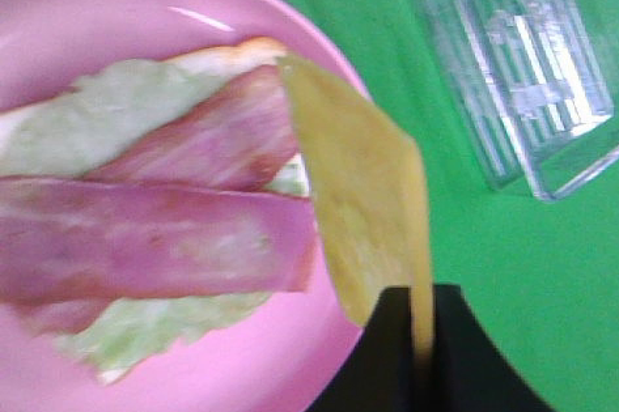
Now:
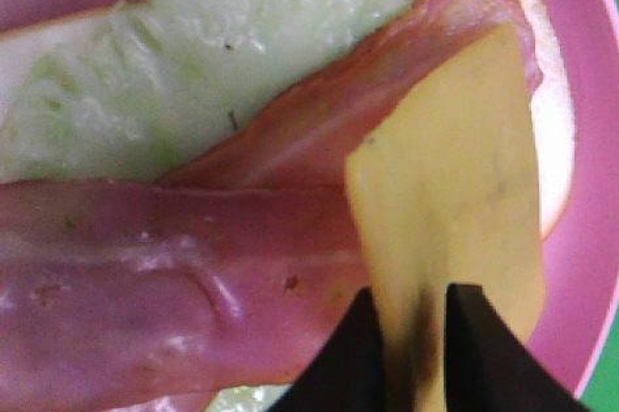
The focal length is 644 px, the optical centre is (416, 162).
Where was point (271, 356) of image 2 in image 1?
[146, 282]
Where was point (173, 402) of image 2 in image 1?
[87, 305]
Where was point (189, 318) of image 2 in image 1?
[96, 255]
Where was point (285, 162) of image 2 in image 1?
[151, 170]
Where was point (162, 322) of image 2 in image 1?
[81, 256]
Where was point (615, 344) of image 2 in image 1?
hidden
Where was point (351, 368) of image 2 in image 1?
on the gripper
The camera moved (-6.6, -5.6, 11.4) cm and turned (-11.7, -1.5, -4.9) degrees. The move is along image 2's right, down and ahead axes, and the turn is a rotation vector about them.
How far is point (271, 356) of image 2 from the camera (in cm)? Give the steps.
Match in image 1: (146, 282)
Lens distortion: small
Corrected for the turn = (146, 282) rotated by (11.7, 1.5, 4.9) degrees = (166, 127)
Disparity in y = 127 - 356 = -229 px
Pixels from centre = 127 - 162 = -35 px
Depth = (focal length * move down - pixels from centre * move ahead) / disparity = (644 * (-5.6) - (-35) * 11.4) / (-229) = (-3606.4 - (-399)) / (-229) = -3207.4 / (-229) = 14.0 cm
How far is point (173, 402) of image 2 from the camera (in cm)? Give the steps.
Match in image 1: (87, 305)
Lens distortion: small
Corrected for the turn = (87, 305) rotated by (11.7, 1.5, 4.9) degrees = (109, 144)
Disparity in y = 144 - 402 = -258 px
Pixels from centre = 144 - 162 = -18 px
Depth = (focal length * move down - pixels from centre * move ahead) / disparity = (644 * (-5.6) - (-18) * 11.4) / (-258) = (-3606.4 - (-205.2)) / (-258) = -3401.2 / (-258) = 13.2 cm
